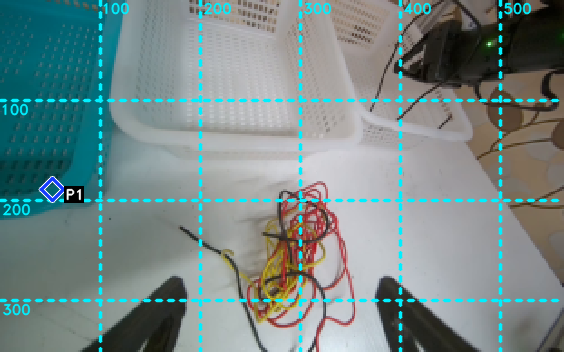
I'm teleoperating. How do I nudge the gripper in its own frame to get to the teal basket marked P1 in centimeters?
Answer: Left 14.7 cm, up 2.4 cm, forward 5.0 cm
